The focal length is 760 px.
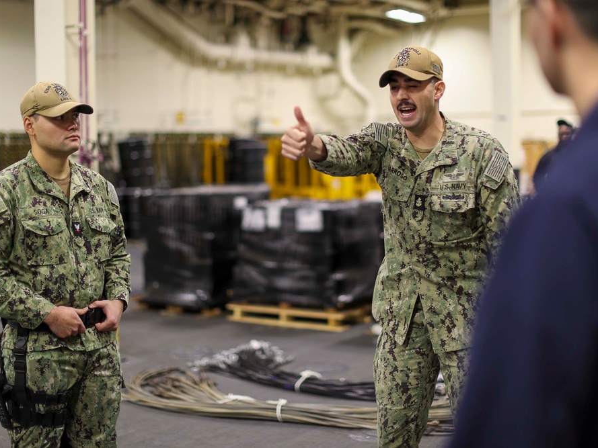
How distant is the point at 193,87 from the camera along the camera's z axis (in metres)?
18.7

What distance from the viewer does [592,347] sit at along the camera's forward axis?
894 millimetres

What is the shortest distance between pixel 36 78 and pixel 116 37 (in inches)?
445

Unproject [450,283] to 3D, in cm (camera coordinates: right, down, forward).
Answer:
(68, 27, 340)

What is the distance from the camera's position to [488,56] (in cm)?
2043

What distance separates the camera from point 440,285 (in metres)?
3.41

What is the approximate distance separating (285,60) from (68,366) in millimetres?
18315

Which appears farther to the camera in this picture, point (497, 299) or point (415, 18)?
point (415, 18)

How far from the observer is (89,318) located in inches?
132

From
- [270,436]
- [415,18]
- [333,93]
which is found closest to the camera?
[270,436]

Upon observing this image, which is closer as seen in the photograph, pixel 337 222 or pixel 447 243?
pixel 447 243

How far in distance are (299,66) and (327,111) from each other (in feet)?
6.02

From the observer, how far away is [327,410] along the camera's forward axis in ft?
18.3

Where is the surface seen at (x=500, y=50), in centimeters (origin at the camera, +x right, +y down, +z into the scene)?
(308, -265, 1156)

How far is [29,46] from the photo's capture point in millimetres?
6345

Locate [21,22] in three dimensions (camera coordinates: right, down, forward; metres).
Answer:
(-2.82, -2.05, 7.69)

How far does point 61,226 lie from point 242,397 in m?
2.98

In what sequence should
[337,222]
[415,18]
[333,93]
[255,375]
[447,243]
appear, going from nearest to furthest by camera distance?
[447,243]
[255,375]
[337,222]
[415,18]
[333,93]

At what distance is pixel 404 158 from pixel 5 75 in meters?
3.82

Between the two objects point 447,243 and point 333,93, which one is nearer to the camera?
point 447,243

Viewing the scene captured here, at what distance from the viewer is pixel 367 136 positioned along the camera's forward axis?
3628 millimetres

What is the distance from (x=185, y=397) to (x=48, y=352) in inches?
114

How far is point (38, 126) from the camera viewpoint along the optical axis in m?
3.42
